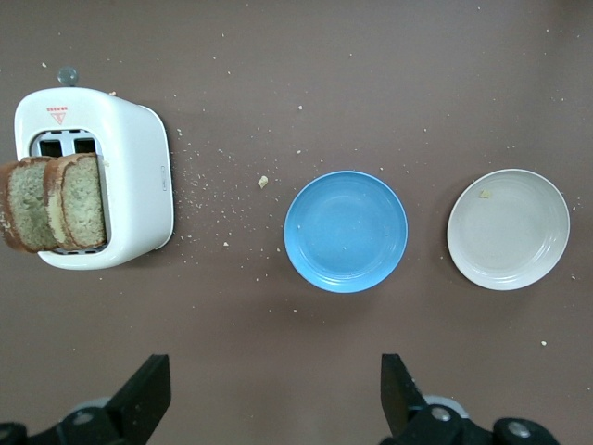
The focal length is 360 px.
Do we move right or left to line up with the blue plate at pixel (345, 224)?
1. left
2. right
2.

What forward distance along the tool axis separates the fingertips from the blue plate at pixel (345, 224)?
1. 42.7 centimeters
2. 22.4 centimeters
1.

